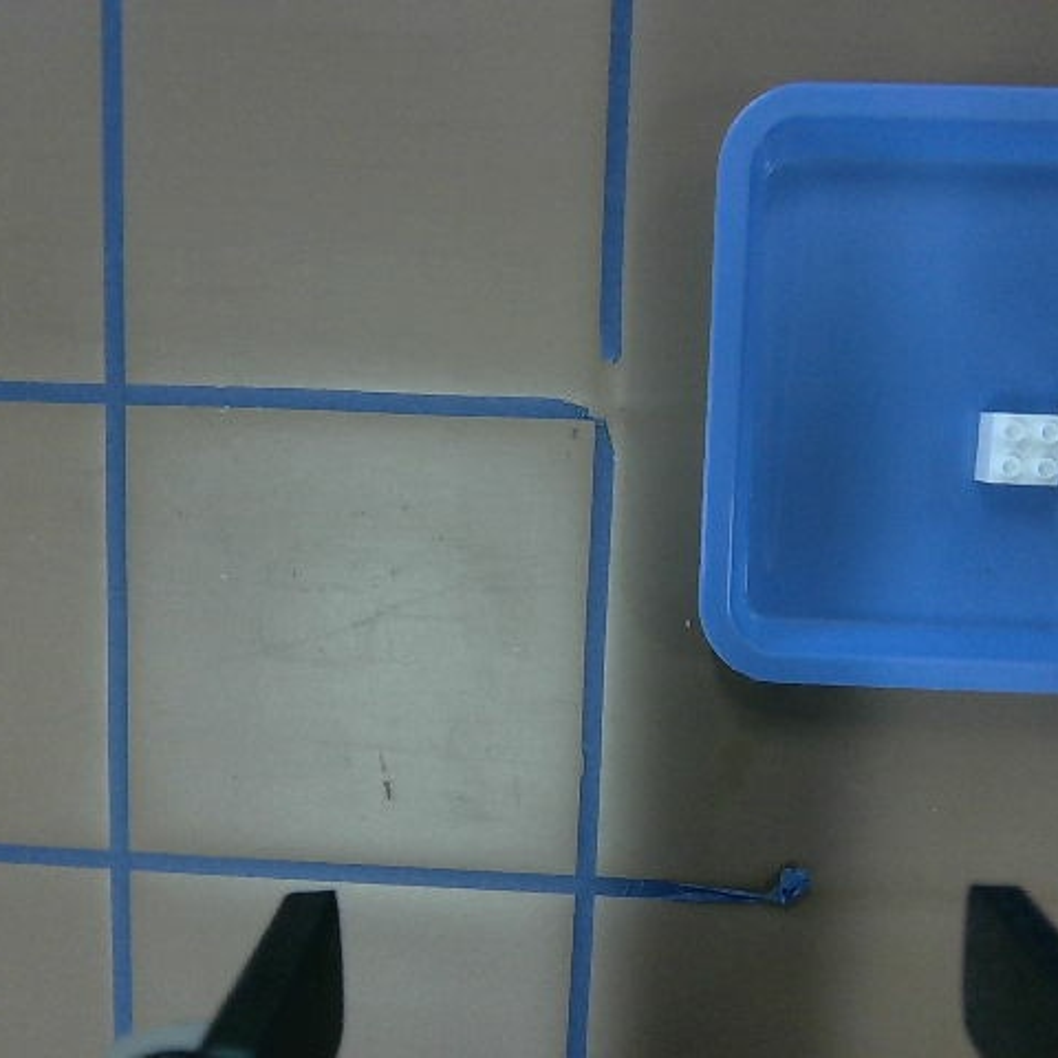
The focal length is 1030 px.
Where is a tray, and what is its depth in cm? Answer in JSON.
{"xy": [942, 254], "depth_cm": 46.6}
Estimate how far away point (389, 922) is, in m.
0.53
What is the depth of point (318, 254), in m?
0.48
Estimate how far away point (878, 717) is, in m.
0.50
